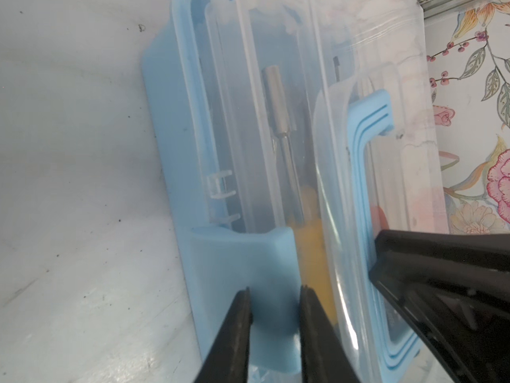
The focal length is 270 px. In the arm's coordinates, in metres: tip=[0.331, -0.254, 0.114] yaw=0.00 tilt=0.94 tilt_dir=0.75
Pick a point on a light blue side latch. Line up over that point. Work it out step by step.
Light blue side latch: pixel (241, 247)
Going straight down, the gripper lands at: (273, 308)
Offset right in the image: about -0.009 m
Offset up in the image: about 0.019 m
Image right, in the arm's axes = (cos(yaw), sin(yaw)) = (cos(0.00), sin(0.00)) = (1.000, 0.000)
Image up, in the arm's axes = (-sin(yaw), cos(yaw)) = (0.000, 1.000)
Move = offset right * image right + offset up * image up = -0.009 * (1.000, 0.000) + 0.019 * (0.000, 1.000) = (-0.009, 0.019) m
Goal = tip + move = (0.331, -0.254) + (-0.009, 0.019) = (0.322, -0.235) m
Distance to move = sqrt((-0.009)^2 + 0.019^2) = 0.021 m
Lined up already (within 0.02 m)? 0.021 >= 0.02, so no
